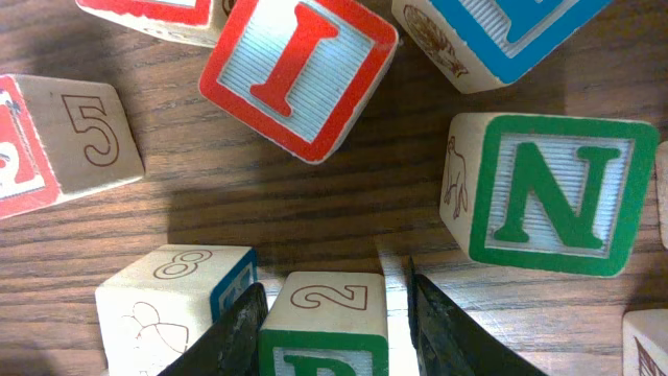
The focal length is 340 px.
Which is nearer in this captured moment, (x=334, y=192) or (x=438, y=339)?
(x=438, y=339)

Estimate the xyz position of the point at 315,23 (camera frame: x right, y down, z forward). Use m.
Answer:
(-0.003, -0.030, 0.062)

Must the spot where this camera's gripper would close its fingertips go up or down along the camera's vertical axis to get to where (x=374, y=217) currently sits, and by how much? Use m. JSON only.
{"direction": "up", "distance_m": 0.026}

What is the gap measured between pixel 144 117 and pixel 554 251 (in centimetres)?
11.2

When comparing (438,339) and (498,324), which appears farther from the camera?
(498,324)

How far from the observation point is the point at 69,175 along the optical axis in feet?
0.263

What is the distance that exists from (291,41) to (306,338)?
0.202 feet

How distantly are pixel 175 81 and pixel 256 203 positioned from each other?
0.043m

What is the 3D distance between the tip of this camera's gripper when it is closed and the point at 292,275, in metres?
0.016

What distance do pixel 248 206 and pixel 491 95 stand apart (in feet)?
0.247

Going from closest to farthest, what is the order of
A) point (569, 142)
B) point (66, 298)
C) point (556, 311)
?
point (569, 142), point (556, 311), point (66, 298)

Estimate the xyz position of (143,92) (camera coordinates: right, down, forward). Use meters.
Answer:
(-0.057, -0.028, 0.102)

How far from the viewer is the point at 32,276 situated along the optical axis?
121mm

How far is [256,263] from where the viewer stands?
0.107m

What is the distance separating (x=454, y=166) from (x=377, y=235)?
0.032 metres

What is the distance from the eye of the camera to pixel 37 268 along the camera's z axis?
4.72 inches

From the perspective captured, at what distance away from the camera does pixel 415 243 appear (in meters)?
0.100

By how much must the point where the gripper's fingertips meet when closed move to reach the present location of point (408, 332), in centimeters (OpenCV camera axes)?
(2.4, 1.1, 1.0)

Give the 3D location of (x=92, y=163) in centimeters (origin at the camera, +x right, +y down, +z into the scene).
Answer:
(-6.2, -0.6, 8.8)

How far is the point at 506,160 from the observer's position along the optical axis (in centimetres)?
6.2

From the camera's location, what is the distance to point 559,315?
3.85 inches

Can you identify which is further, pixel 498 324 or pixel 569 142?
pixel 498 324

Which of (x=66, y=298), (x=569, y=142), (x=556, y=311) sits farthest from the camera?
(x=66, y=298)

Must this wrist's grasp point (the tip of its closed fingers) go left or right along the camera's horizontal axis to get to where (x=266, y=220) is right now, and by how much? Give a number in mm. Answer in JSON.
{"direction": "left", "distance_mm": 20}

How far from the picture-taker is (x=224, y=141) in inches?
3.99

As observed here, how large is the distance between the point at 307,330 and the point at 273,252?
3.6 cm

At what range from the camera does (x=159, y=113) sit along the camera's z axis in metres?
0.102
